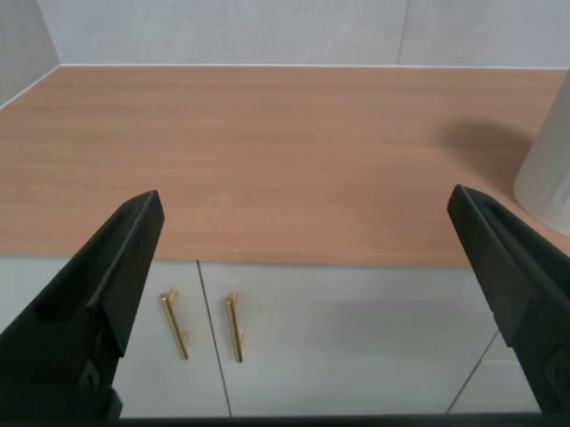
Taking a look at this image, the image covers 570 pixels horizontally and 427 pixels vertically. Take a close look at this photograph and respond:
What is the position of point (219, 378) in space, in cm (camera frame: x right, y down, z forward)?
(-12.1, 30.4, 70.0)

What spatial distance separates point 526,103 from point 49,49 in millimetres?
1049

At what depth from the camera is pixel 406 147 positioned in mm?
631

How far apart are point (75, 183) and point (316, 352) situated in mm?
447

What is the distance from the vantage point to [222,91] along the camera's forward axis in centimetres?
81.0

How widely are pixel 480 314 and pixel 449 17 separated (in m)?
0.676

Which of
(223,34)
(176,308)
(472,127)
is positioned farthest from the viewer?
(223,34)

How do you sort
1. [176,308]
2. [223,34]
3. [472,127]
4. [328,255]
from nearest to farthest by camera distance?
[328,255]
[176,308]
[472,127]
[223,34]

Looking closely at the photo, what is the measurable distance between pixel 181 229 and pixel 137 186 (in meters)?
0.113

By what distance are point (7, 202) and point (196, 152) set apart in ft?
0.878

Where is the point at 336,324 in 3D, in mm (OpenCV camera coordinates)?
(74, 161, 558)

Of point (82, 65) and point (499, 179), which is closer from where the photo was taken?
point (499, 179)

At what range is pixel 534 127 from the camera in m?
0.693

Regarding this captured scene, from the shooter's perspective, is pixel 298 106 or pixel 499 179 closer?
pixel 499 179

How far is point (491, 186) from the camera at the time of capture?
541 millimetres

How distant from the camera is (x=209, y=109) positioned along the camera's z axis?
0.739m

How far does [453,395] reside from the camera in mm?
713

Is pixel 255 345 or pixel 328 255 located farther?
pixel 255 345

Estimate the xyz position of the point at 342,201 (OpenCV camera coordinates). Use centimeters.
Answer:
(7.6, -1.7, 51.6)

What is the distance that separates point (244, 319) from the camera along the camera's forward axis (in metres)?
0.556

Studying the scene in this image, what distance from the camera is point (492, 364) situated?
0.632 m

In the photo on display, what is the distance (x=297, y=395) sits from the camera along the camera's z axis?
74.2 cm

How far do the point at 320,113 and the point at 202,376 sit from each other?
535 millimetres
